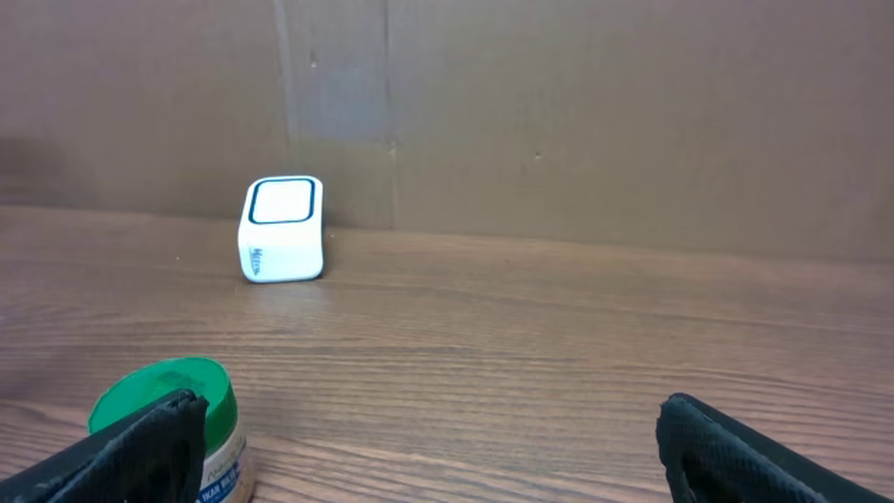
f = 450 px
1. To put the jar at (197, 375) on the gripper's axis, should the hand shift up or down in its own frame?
down
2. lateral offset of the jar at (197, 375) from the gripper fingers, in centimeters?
14.0 cm left
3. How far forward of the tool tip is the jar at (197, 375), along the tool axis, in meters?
roughly 0.130 m
